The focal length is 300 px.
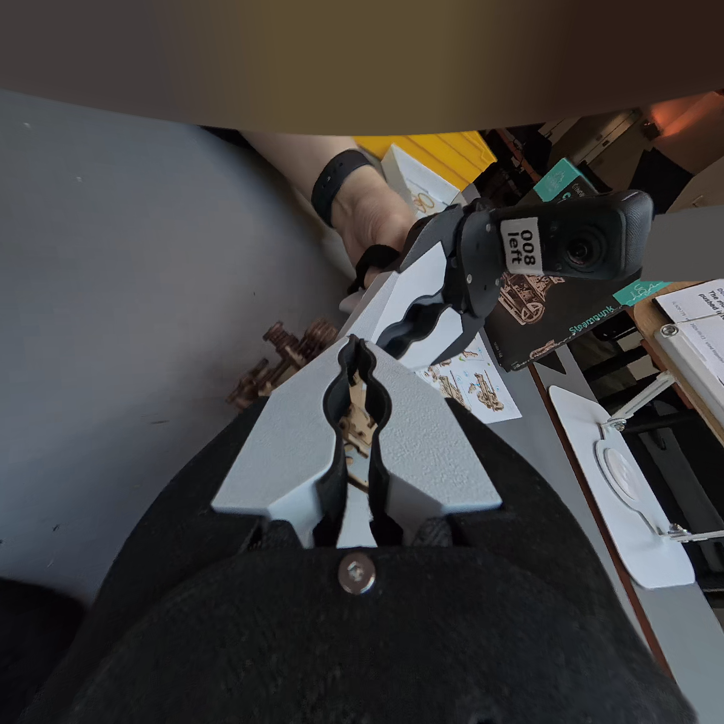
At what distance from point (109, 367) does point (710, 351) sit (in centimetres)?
47.3

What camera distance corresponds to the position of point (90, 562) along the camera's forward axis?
11.8cm

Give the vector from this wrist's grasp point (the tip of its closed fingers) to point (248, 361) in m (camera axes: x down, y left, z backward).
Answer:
(0.013, 0.072, -0.045)

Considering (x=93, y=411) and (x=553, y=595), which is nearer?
(x=553, y=595)

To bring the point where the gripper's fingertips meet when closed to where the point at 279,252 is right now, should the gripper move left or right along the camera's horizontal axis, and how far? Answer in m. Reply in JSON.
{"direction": "left", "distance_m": 0.070}

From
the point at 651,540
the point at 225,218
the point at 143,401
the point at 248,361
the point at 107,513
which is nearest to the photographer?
the point at 107,513

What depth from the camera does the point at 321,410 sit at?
9.0cm

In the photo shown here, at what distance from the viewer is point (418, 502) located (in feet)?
0.217

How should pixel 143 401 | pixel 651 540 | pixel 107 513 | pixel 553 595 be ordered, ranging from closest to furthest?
pixel 553 595 < pixel 107 513 < pixel 143 401 < pixel 651 540

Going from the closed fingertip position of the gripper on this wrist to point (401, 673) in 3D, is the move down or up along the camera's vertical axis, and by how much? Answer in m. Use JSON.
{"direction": "down", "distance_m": 0.055}

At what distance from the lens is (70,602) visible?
0.362 feet

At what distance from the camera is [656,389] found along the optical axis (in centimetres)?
35.5

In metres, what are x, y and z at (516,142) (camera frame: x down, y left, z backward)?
(-1.650, -1.162, -2.286)

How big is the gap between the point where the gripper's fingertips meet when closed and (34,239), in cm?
18.5

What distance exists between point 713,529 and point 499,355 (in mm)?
1100

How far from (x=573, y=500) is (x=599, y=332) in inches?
70.92

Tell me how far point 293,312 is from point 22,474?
0.167 m

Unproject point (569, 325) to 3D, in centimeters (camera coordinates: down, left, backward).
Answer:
(-3.8, -21.4, -31.3)

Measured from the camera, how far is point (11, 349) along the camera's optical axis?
137 millimetres

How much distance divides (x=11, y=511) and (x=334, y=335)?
0.486ft

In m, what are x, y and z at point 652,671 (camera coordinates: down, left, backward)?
(0.044, -0.041, -0.043)

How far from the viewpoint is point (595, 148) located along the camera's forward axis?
4.510 meters

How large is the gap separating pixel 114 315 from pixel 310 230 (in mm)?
194

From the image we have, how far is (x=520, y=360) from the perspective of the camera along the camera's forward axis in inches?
13.93

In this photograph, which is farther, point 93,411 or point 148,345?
point 148,345

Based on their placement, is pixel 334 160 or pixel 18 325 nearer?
pixel 18 325

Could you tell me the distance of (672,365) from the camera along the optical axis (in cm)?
30.3
